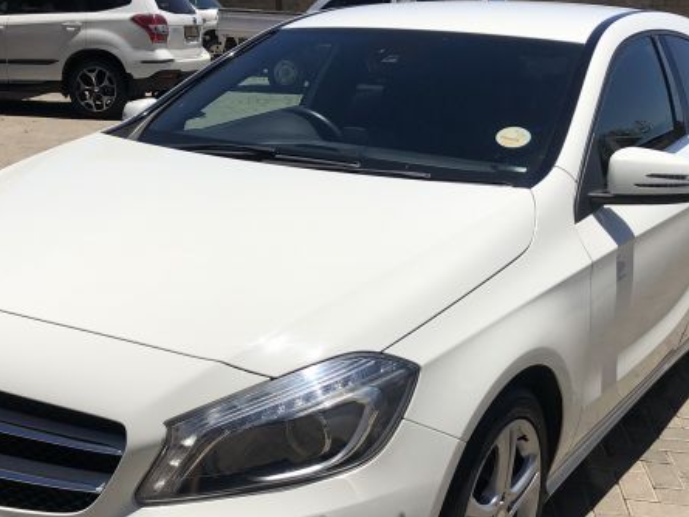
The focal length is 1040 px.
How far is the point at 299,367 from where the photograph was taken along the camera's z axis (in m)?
2.22

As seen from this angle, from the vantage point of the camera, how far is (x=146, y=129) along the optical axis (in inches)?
152

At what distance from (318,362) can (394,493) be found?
0.33 m

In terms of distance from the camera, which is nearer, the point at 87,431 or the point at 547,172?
the point at 87,431

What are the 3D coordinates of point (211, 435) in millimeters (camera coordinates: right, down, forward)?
(-278, 370, 2137)

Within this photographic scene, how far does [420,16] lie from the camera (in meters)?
4.03

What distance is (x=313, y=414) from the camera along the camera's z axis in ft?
7.18

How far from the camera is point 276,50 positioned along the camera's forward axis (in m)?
4.15

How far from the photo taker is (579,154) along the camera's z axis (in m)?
3.19

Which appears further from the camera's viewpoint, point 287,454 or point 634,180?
point 634,180

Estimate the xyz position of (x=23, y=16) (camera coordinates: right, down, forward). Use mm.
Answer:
(-3999, -3016, 12995)

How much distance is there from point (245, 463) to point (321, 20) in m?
2.47

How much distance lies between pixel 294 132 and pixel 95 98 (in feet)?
33.1

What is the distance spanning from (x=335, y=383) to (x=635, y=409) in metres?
2.68

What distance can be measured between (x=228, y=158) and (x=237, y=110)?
0.54 metres

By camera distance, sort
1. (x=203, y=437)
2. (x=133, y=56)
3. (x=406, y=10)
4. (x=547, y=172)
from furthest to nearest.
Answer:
(x=133, y=56), (x=406, y=10), (x=547, y=172), (x=203, y=437)

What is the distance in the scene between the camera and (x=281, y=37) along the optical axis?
421cm

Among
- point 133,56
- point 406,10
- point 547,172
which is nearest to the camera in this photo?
point 547,172

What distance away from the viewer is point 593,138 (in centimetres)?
328

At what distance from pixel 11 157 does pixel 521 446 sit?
8672mm

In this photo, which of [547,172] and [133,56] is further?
[133,56]

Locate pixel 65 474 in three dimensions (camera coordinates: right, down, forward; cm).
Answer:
(-59, 46, 216)

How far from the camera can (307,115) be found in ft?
12.1
